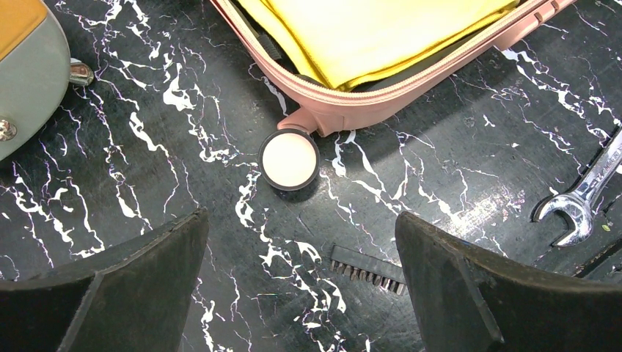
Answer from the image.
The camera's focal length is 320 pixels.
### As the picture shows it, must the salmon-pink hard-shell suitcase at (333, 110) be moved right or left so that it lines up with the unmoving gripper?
left

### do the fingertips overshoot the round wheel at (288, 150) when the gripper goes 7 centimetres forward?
No

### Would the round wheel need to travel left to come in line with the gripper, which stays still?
No

